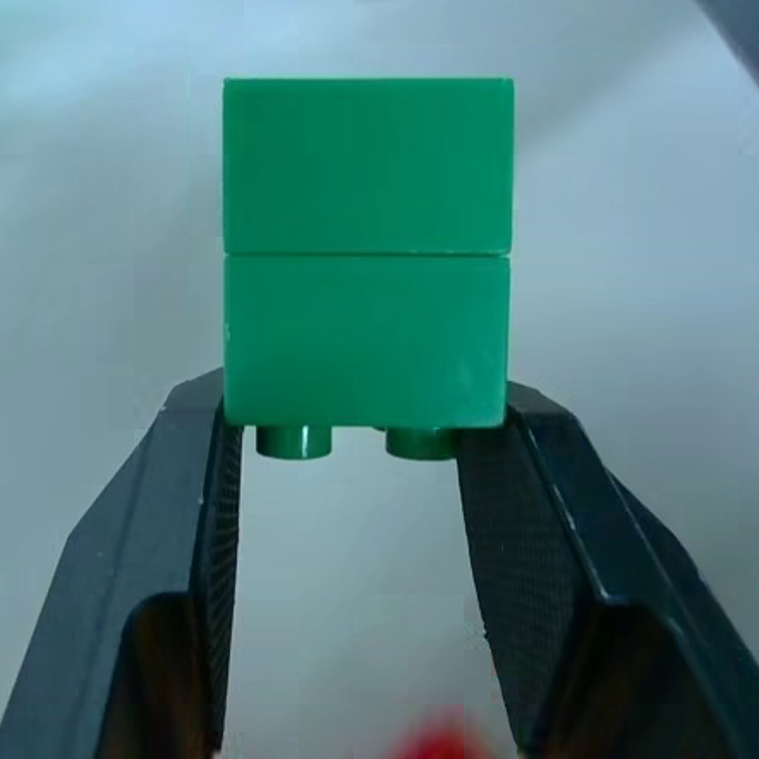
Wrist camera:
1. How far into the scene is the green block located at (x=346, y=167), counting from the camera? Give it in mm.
Depth: 78 millimeters.
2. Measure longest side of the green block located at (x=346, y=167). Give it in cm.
Roughly 3.3 centimeters.
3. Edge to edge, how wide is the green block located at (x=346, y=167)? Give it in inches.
Something like 0.8 inches.
